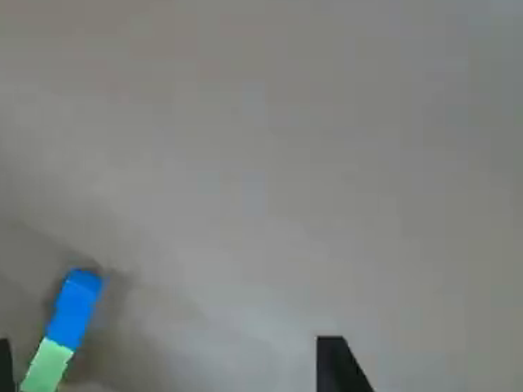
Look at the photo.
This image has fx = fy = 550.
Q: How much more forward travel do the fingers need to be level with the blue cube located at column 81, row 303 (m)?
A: In the gripper's forward direction, the gap from the tips to the blue cube located at column 81, row 303 measures 0.144 m.
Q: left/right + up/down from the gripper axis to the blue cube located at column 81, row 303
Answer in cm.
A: The sideways and vertical offset from the gripper's axis to the blue cube located at column 81, row 303 is 5.8 cm to the left and 4.7 cm down.
